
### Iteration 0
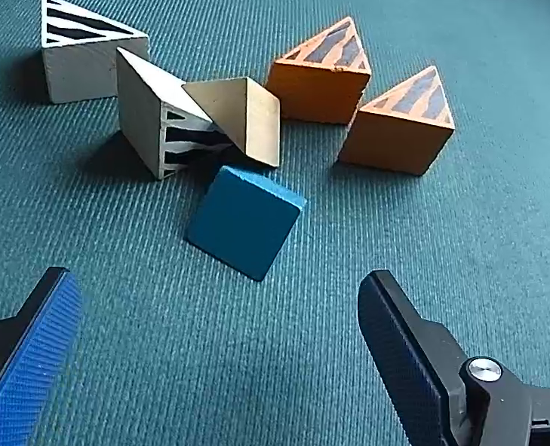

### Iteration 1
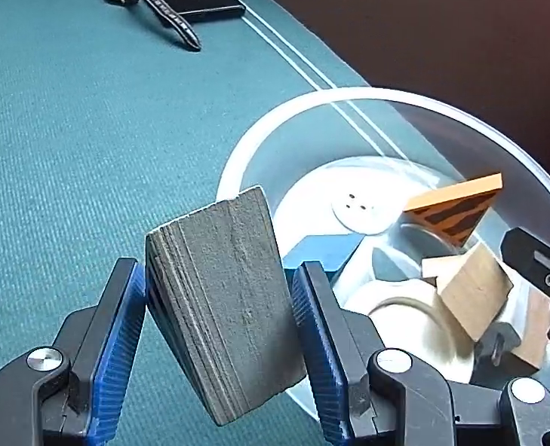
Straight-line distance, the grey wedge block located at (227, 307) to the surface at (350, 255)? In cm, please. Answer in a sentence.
The straight-line distance between the grey wedge block located at (227, 307) and the surface at (350, 255) is 10.8 cm.

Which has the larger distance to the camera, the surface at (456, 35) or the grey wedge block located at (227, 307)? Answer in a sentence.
Between the surface at (456, 35) and the grey wedge block located at (227, 307), the greater distance from the camera belongs to the surface at (456, 35).

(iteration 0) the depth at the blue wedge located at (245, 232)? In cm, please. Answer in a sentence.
Along the camera's viewing axis, the blue wedge located at (245, 232) is 14.6 cm out.

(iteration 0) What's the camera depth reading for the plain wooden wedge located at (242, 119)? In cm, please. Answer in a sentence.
The depth of the plain wooden wedge located at (242, 119) is 14.9 cm.

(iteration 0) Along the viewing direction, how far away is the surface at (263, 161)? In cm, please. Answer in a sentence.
The camera is separated from the surface at (263, 161) by 16.1 cm.

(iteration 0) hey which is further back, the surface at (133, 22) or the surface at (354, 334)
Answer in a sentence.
Looking at the surface at (133, 22) and the surface at (354, 334), the one further back is the surface at (133, 22).

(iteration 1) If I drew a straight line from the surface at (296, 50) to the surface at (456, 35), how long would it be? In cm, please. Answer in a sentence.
The straight-line distance between the surface at (296, 50) and the surface at (456, 35) is 31.2 cm.

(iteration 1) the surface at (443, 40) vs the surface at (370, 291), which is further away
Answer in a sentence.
Comparing the surface at (370, 291) and the surface at (443, 40), the more distant object is the surface at (443, 40).

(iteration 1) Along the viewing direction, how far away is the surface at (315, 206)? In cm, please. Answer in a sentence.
The estimated depth of the surface at (315, 206) from the camera is 25.3 cm.

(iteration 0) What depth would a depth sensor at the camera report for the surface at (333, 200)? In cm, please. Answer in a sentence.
The surface at (333, 200) has a depth from the camera of 17.3 cm.

